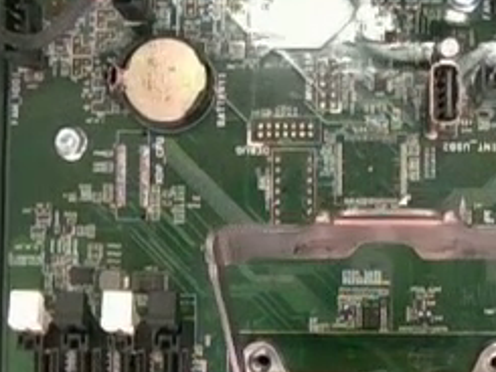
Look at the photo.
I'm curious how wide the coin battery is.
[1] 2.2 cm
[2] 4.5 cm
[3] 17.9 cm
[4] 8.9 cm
1
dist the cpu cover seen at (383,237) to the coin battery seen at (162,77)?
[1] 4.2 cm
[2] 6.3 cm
2
